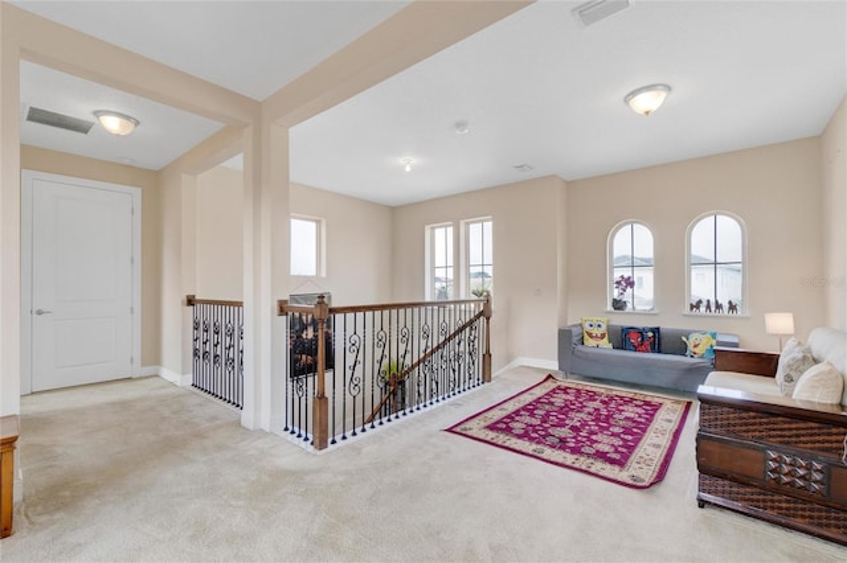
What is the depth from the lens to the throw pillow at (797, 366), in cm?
263.3
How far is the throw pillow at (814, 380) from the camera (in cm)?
204.1
